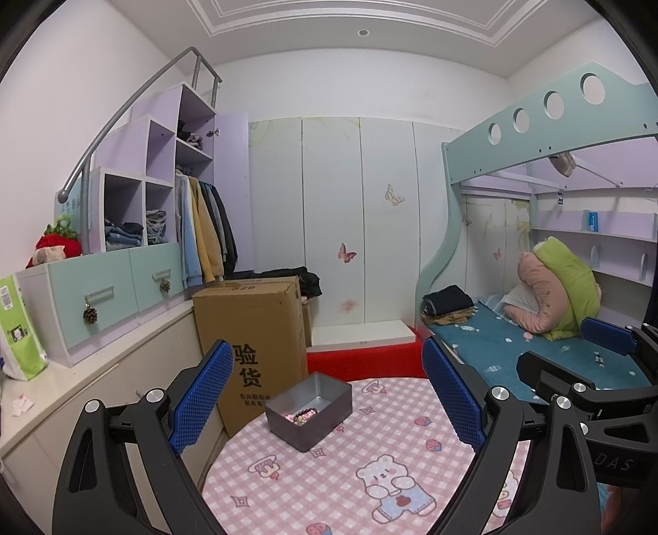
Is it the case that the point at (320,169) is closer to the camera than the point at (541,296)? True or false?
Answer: False
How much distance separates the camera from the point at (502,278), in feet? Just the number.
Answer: 5.7
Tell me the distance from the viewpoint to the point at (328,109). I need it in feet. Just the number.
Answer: 5.0
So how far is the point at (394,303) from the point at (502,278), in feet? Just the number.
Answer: 3.2
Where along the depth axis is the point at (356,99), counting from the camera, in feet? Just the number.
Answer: 5.0
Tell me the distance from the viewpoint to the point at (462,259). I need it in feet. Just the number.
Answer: 5.6
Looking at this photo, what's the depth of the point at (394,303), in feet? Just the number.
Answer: 5.8
